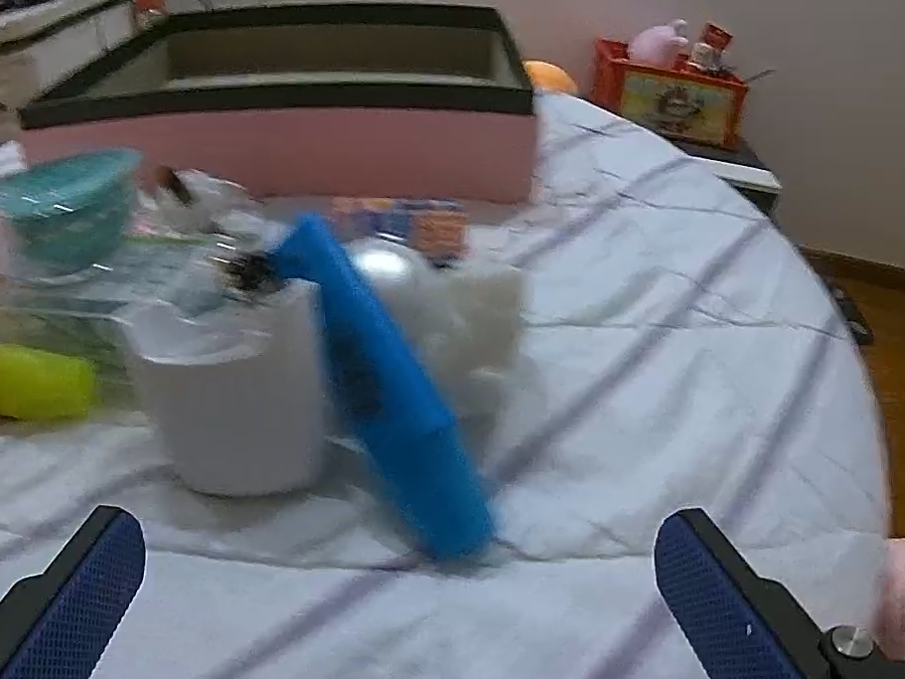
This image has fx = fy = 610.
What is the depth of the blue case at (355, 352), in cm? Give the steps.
Real size ≈ 10.1 cm
Edge pixels: (285, 236), (479, 555)
Apparent size = √((479 - 285)² + (555 - 236)²) = 373 px
Depth = focal length × real size / apparent size = 610 × 10.1 / 373 = 16.5 cm
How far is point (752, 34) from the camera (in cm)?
116.9
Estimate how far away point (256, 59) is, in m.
0.46
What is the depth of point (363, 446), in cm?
16.0
